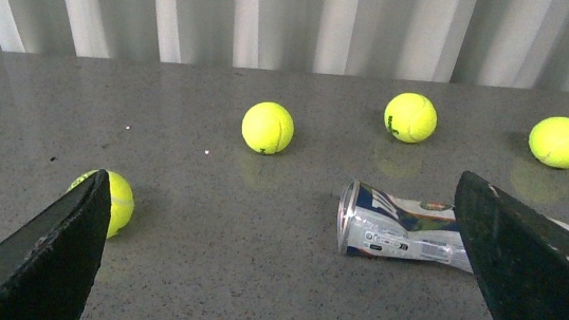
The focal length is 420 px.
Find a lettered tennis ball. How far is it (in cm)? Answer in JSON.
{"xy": [268, 128], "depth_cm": 52.9}
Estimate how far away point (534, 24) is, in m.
0.679
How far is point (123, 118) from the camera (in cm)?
61.5
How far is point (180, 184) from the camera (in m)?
0.504
